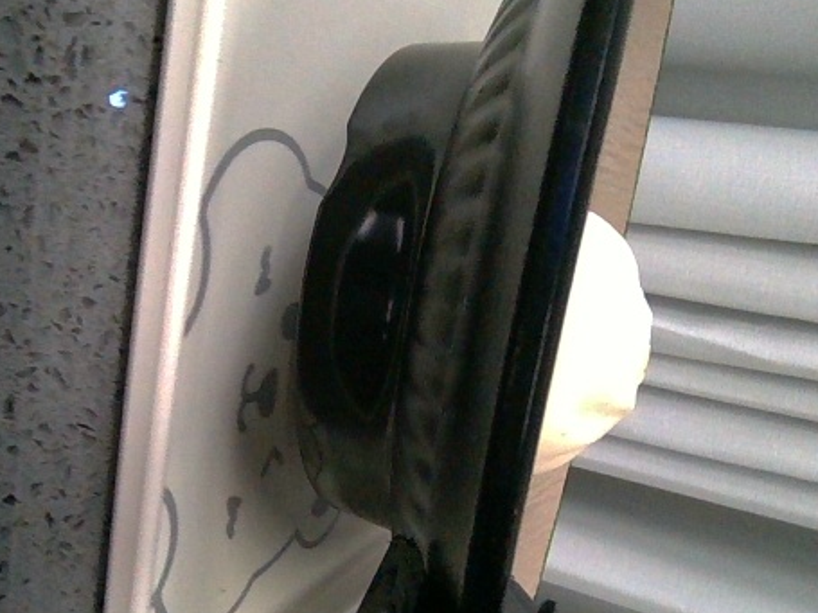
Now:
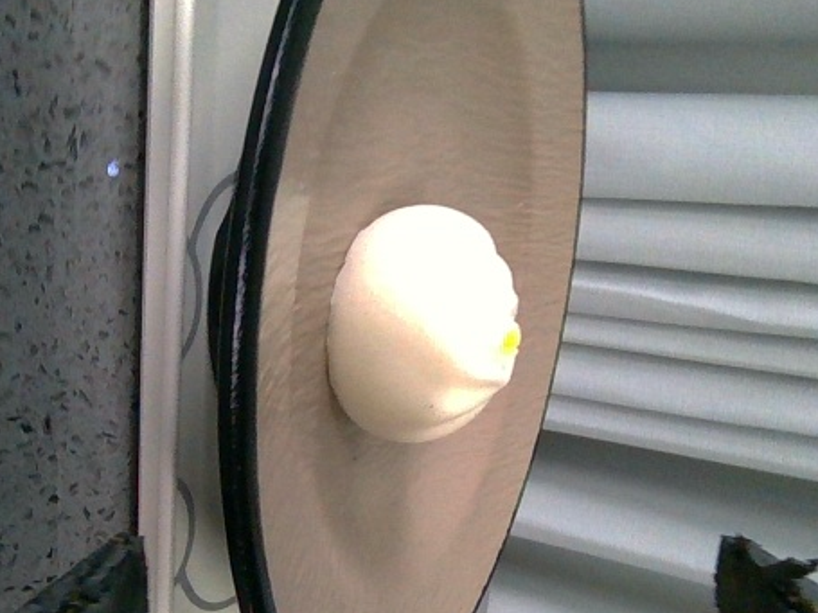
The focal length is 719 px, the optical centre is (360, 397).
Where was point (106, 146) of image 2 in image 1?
[112, 70]
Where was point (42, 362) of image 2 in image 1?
[9, 327]
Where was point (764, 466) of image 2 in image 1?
[763, 510]
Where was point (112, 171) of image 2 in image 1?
[116, 102]
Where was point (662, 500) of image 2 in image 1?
[652, 538]
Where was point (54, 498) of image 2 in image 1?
[11, 500]
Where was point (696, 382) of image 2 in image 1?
[698, 418]
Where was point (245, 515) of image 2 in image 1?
moved
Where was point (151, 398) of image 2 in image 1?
[141, 384]
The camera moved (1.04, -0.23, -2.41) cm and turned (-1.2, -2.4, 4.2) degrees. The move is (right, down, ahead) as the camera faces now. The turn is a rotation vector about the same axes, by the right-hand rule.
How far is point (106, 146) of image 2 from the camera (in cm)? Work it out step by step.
In image 1: (112, 70)
Lens distortion: small
Without the rotation = (112, 70) rotated by (1.2, 2.4, -4.2) degrees = (119, 74)
Parallax in y = 74 - 146 = -72 px
Pixels from centre = 74 - 397 = -323 px
Depth = (focal length · move down - pixels from centre · move ahead) / parallax = (719 · (-0.23) - (-323) · (-2.41)) / (-72) = (-165.37 - 778.43) / (-72) = -943.8 / (-72) = 13.1 cm
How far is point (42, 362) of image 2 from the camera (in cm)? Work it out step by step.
In image 1: (9, 327)
Lens distortion: small
Without the rotation = (9, 327) rotated by (1.2, 2.4, -4.2) degrees = (40, 338)
Parallax in y = 338 - 362 = -24 px
Pixels from centre = 338 - 397 = -59 px
Depth = (focal length · move down - pixels from centre · move ahead) / parallax = (719 · (-0.23) - (-59) · (-2.41)) / (-24) = (-165.37 - 142.19) / (-24) = -307.56 / (-24) = 12.8 cm
